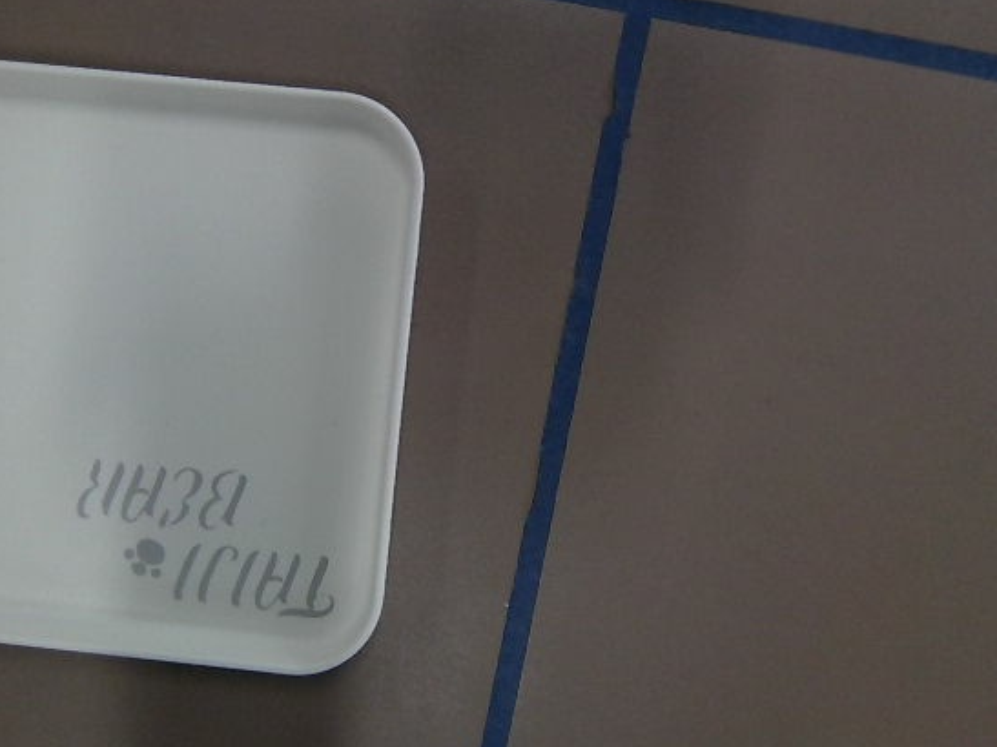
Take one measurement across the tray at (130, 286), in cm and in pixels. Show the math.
Real size ≈ 22.7 cm
Opposite edges: (85, 649), (138, 75)
Size in the image = √((138 - 85)² + (649 - 75)²) = 576 px
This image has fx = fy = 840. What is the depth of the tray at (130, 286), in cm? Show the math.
Distance from the camera = focal length × real size / size in the image = 840 × 22.7 / 576 = 33.1 cm
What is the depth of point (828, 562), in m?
0.333
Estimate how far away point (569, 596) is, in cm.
33.5
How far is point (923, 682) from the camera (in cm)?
33.4
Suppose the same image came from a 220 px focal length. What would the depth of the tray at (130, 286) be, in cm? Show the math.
Distance from the camera = focal length × real size / size in the image = 220 × 22.7 / 576 = 8.7 cm
